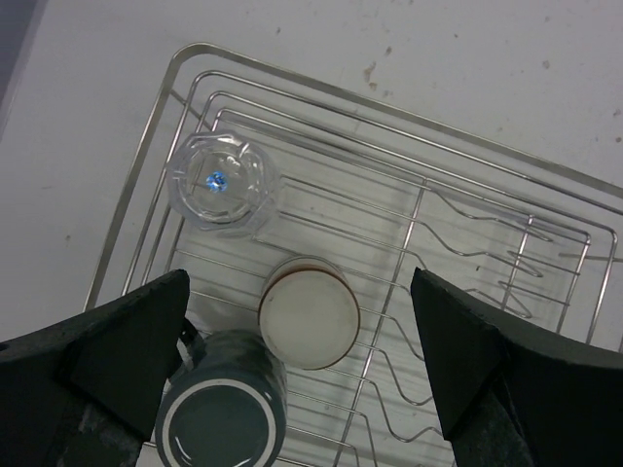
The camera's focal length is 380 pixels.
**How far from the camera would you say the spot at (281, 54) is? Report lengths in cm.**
36.0 centimeters

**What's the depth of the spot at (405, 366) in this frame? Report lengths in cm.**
36.8 centimeters

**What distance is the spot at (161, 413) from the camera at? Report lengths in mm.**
237 millimeters

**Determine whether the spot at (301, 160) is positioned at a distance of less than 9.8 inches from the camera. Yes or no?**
no

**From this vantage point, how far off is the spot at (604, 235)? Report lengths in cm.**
39.0 centimeters

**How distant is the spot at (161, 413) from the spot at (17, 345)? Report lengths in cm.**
18.2 centimeters

